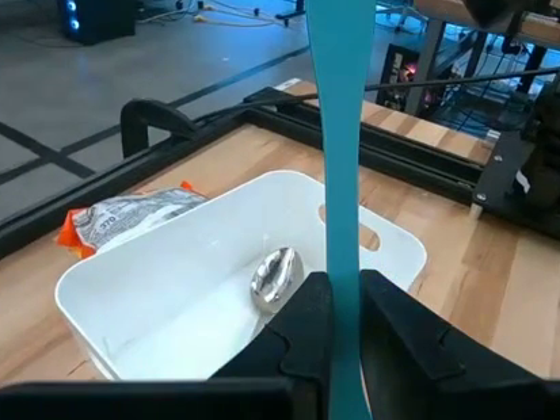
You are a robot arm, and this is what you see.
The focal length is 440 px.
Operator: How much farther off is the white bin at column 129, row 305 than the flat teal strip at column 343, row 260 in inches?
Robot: roughly 8 inches
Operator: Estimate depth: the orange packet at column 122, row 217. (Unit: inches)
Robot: roughly 13 inches
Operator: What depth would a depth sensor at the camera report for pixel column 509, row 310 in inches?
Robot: roughly 14 inches
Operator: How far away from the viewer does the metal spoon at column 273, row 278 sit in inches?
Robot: roughly 13 inches
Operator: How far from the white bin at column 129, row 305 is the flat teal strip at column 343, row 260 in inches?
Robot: roughly 9 inches
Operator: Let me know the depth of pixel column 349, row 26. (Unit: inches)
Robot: roughly 4 inches
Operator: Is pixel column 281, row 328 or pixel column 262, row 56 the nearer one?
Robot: pixel column 281, row 328
